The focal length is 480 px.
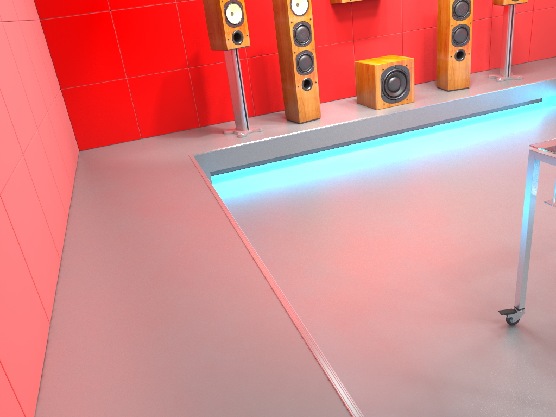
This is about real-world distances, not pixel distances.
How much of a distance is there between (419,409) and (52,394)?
109cm

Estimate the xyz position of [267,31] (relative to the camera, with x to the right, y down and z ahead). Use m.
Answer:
(-0.09, -1.49, 4.05)

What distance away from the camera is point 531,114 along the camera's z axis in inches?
164

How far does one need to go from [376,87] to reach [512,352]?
2.67 meters

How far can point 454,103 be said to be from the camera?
3.96 m

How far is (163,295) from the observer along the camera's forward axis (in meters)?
1.79

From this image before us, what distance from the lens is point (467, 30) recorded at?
4049 millimetres

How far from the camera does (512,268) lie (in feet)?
6.93

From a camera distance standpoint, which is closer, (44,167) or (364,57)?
(44,167)

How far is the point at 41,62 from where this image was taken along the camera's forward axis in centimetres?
306

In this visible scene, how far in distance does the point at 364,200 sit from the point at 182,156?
52.3 inches

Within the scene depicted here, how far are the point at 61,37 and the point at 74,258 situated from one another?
7.13 feet

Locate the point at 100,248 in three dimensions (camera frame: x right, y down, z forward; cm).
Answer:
(-82, 19, 222)

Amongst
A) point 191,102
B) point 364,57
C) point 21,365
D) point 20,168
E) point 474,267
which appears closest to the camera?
point 21,365

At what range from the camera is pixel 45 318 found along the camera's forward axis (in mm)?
1666

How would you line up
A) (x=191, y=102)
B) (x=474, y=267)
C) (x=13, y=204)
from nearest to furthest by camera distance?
(x=13, y=204) < (x=474, y=267) < (x=191, y=102)

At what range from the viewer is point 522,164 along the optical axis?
3169 mm

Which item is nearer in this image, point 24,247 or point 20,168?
point 24,247

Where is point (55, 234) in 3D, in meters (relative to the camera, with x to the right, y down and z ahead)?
(-1.00, 0.12, 2.17)

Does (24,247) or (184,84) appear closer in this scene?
(24,247)

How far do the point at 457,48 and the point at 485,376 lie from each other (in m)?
3.28

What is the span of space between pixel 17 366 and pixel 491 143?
3402 mm

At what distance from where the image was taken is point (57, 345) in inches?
62.8
